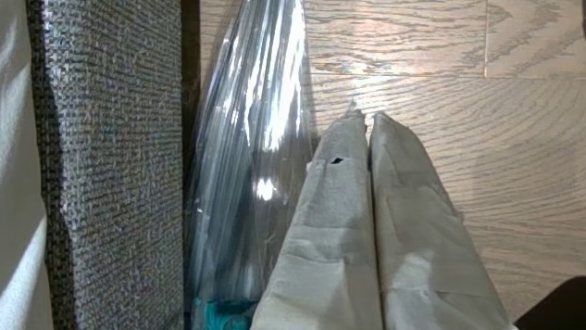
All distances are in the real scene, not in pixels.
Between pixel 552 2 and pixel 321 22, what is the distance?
0.706 feet

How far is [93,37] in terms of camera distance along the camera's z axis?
0.28m

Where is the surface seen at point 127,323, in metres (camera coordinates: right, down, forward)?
(-0.093, 0.089, 0.336)

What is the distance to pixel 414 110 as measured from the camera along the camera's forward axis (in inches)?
22.27

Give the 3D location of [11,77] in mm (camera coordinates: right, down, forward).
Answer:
(-106, -33, 227)

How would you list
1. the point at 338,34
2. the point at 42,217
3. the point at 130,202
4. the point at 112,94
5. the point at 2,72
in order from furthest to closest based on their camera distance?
the point at 338,34, the point at 130,202, the point at 112,94, the point at 42,217, the point at 2,72

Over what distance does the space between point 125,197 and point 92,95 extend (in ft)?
0.23

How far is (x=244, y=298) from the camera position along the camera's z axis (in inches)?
19.80

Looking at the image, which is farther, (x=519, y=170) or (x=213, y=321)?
(x=519, y=170)

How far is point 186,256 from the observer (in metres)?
0.52

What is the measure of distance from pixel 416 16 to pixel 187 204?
0.27 meters

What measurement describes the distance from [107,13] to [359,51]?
0.31 meters

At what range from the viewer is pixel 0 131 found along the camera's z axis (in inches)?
8.43

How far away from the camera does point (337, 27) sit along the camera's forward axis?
1.847 feet

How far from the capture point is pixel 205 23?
57.0cm

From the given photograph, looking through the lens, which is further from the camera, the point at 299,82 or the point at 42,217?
the point at 299,82

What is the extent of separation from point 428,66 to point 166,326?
0.33 metres

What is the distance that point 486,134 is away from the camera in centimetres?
56.3

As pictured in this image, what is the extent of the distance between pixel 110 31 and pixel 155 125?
3.55 inches

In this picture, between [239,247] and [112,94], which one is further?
[239,247]

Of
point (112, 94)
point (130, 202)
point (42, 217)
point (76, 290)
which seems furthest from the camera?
point (130, 202)

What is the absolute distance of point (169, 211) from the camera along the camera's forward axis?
41.9 cm

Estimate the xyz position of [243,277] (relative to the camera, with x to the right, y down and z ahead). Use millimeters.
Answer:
(-42, 95, 504)
